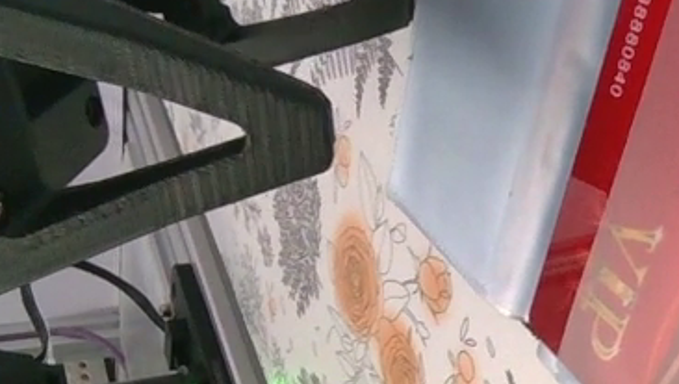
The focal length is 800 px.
Operator: For the log: distance between the surface at [258, 117] and the surface at [54, 153] in cm?
Robot: 7.2 centimeters.
Operator: what's the real distance the surface at [2, 12] to the surface at [392, 247]
Give it in cm.
Robot: 13.1 centimeters.
Operator: Depth check: which is nearer the camera, the surface at [258, 117] or the surface at [644, 166]?
Robot: The surface at [644, 166].
